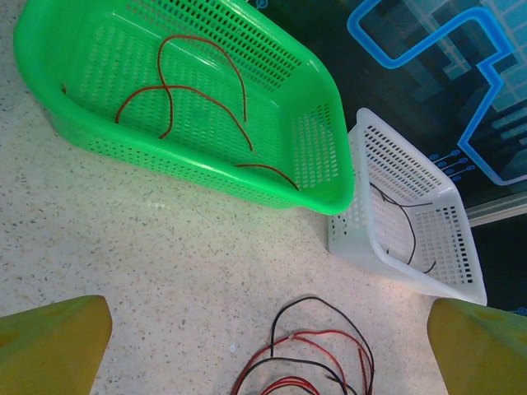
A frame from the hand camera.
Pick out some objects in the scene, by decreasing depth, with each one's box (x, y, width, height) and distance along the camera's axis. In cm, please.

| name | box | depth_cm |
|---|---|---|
| white plastic basket | [329, 109, 158, 196] | 39.8 |
| red wire | [261, 376, 59, 19] | 36.5 |
| green plastic basket | [14, 0, 339, 215] | 33.8 |

